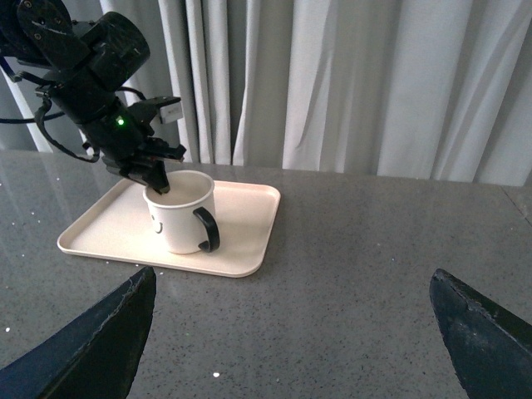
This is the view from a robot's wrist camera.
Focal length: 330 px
How far are the pincers' tips from the handle?
around 335 mm

How far is the mug beyond where the jaws currently end, along the gripper axis?
around 278 mm

How much left-right adjustment before the fingers are lined up with the mug?
left: 112 mm

